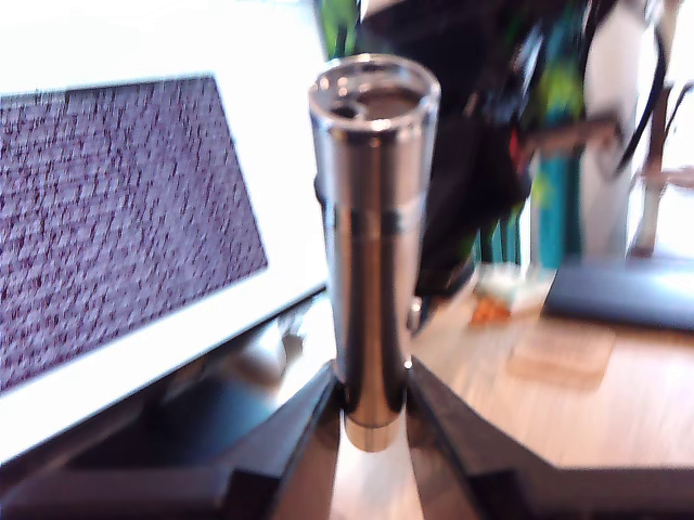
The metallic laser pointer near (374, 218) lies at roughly 73 mm from the camera.
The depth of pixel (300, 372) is 564 mm.
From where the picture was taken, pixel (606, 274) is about 655 mm away.
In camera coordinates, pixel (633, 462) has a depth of 398 mm.
